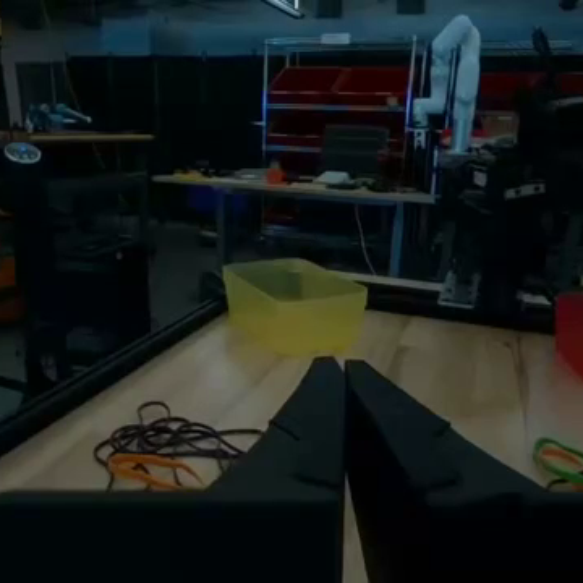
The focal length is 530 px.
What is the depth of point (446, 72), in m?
2.323
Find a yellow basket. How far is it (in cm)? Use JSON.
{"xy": [293, 305], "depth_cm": 60.1}
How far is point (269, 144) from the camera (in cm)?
354.3
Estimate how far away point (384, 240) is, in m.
2.949
